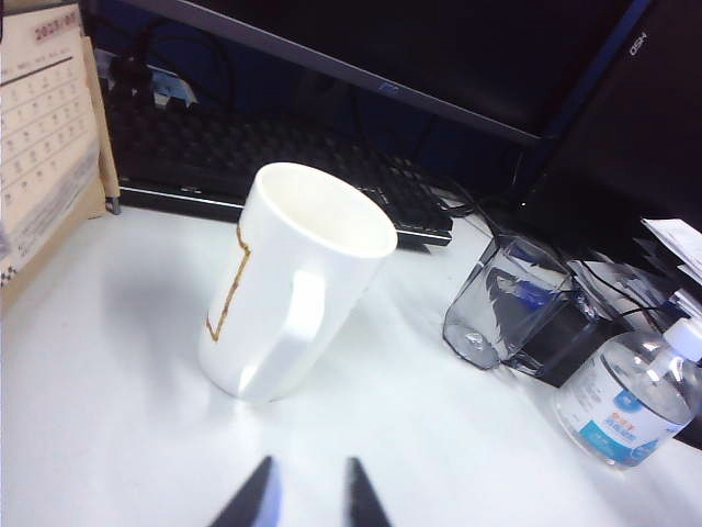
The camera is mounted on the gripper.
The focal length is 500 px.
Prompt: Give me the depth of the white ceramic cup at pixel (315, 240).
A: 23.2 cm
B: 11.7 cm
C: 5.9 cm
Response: A

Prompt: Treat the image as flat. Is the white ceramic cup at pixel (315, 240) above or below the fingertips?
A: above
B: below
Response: A

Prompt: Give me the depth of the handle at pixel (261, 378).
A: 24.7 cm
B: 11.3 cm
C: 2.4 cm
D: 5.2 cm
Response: A

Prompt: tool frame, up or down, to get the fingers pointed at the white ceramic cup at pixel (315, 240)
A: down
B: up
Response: A

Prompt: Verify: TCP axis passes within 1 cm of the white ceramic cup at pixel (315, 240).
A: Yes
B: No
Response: B

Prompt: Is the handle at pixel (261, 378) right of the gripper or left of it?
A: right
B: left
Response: B

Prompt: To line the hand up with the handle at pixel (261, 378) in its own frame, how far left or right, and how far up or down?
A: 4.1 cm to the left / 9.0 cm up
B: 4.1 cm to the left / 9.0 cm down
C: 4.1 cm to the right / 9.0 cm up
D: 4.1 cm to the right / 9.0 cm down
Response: B

